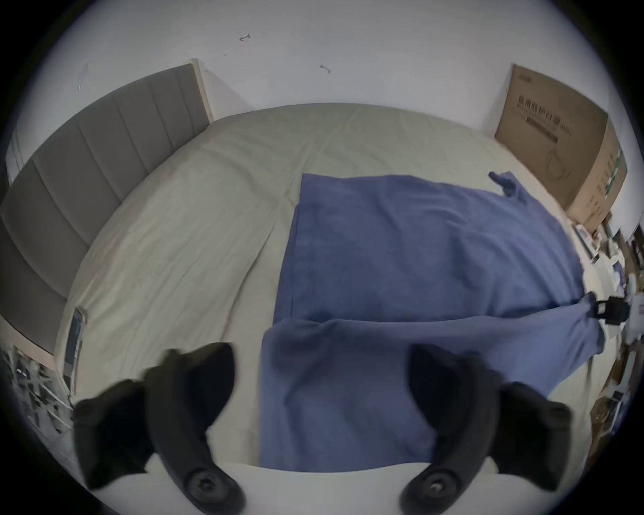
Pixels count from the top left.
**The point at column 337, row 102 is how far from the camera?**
0.664 m

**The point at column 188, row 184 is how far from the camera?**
0.307 m

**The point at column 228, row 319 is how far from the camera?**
0.159 m

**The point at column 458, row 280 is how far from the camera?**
0.165 m

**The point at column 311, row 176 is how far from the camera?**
0.275 m

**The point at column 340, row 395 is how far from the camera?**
0.118 m

